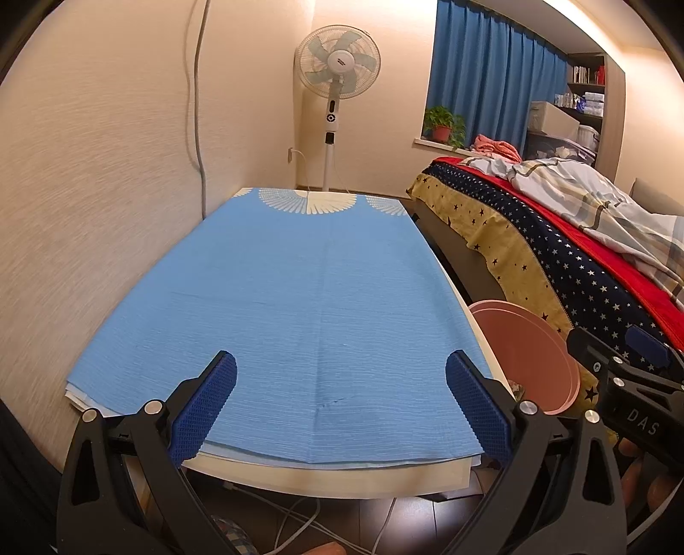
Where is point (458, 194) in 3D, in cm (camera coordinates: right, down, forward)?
(40.8, -29.7, 83.1)

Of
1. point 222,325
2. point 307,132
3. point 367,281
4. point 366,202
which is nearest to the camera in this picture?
point 222,325

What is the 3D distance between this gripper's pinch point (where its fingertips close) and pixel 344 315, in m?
0.184

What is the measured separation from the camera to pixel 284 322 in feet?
0.963

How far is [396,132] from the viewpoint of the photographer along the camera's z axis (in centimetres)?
147.2

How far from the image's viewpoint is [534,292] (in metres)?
0.445

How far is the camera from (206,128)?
0.418 m

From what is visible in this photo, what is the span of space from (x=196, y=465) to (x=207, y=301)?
0.207 m

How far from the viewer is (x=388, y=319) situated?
31.3 centimetres

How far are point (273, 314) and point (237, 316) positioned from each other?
0.142 feet

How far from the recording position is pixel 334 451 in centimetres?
17.4

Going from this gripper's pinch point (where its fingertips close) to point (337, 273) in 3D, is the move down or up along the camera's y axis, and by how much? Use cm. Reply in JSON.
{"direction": "up", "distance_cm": 4.3}

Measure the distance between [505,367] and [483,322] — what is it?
0.136 metres

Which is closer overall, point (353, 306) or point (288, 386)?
point (288, 386)

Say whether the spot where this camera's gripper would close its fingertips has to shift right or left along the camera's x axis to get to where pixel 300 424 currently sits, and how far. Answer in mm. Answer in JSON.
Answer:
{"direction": "left", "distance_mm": 34}

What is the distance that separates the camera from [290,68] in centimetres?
92.1

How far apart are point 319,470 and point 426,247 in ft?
1.335

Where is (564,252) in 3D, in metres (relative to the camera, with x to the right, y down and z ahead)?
(0.409, -0.049, 0.356)

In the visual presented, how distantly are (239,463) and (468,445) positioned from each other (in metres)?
0.192

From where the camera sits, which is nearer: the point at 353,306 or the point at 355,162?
the point at 353,306

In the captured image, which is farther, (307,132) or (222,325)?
(307,132)

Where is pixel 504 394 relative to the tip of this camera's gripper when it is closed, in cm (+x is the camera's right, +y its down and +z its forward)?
(5.5, 0.5, -5.9)

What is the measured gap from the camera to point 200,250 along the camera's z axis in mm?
394

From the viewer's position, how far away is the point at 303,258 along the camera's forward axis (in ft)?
1.368

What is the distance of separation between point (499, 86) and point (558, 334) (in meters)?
2.515

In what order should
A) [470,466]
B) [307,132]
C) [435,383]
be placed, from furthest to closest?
[307,132], [435,383], [470,466]

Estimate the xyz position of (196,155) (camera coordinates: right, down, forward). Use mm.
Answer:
(-280, -238, 411)
